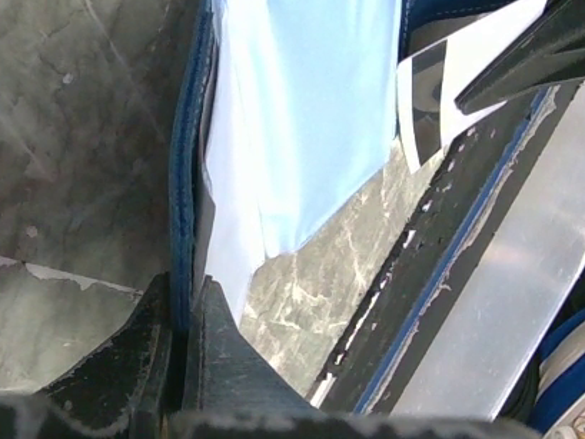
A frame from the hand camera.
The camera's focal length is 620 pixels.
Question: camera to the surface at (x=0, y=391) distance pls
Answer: 149 mm.

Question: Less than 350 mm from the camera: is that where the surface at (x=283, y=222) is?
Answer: Yes.

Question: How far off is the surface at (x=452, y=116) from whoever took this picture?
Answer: 255 mm.

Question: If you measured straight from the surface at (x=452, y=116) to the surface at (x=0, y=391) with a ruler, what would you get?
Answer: 193 mm.

